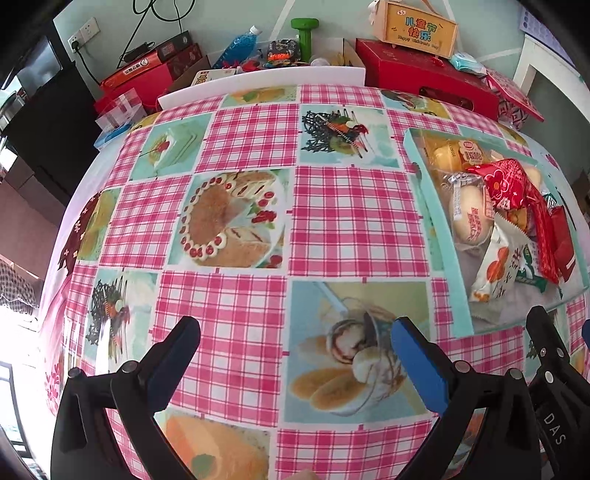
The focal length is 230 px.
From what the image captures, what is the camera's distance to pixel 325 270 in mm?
184

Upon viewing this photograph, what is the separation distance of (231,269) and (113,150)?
414 millimetres

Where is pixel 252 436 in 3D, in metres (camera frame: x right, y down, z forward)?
(-0.032, 0.141, 0.132)

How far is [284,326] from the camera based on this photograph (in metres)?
0.168

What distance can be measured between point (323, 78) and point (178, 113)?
0.254 metres

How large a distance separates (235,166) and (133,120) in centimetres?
43.0

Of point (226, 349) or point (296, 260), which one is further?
point (296, 260)

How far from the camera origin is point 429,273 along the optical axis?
174mm

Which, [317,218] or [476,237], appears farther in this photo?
[317,218]

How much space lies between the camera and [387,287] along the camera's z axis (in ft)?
0.567

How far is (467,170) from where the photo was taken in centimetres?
16.1

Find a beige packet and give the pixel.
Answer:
(497, 266)

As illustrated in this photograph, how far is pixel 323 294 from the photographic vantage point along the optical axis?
0.176 metres

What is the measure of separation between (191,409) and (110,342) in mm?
120

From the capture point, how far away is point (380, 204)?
0.676 ft

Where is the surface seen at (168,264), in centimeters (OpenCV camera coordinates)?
(-12.3, 1.1, 19.9)

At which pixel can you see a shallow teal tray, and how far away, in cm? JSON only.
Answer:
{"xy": [450, 252], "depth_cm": 15.6}

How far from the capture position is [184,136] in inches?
10.72

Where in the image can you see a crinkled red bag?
(505,181)

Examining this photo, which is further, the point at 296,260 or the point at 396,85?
the point at 396,85
